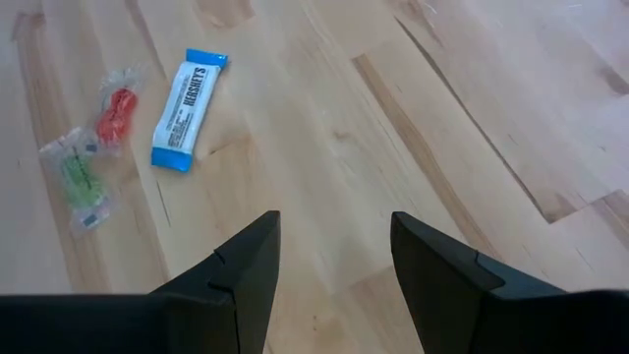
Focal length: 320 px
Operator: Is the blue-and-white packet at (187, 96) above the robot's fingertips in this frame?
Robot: yes
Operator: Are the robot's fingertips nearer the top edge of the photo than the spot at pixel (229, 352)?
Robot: yes
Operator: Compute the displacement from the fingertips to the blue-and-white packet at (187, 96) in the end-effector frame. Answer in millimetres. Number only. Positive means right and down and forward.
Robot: (-103, -26, +143)
